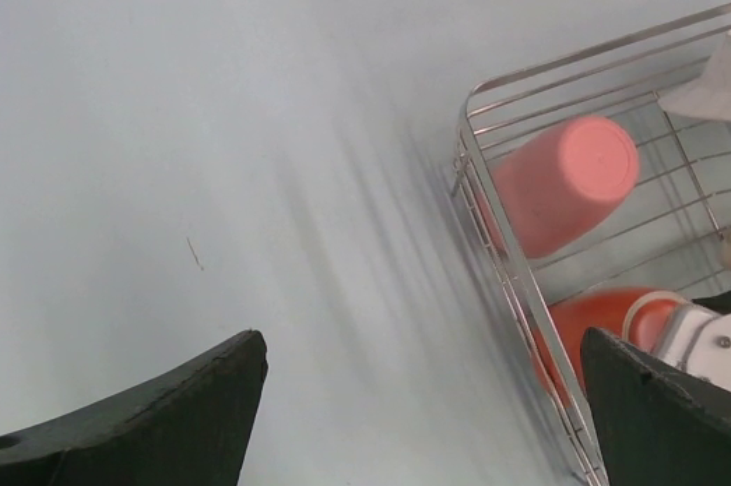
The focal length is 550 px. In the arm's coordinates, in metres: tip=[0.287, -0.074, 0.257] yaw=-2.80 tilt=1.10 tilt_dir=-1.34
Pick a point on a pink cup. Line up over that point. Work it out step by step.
Pink cup: pixel (561, 182)
Spot straight below the gripper: (357, 372)
Error right in the image ≈ 0.103 m
Error up in the image ≈ 0.102 m
Image right, in the arm's axes = (cos(yaw), sin(yaw)) = (cos(-2.80), sin(-2.80)) = (-0.942, -0.335)
Image up, in the arm's axes = (-sin(yaw), cos(yaw)) = (0.335, -0.942)
Move = error right × image right + error up × image up = 0.103 × (-0.942, -0.335) + 0.102 × (0.335, -0.942) = (-0.063, -0.131) m
Target = tip + move = (0.287, -0.074) + (-0.063, -0.131) = (0.224, -0.205) m
Distance to move = √((-0.063)² + (-0.131)²) = 0.145 m
Lined up before the move (within 0.02 m)? 0.145 ≥ 0.02, so no
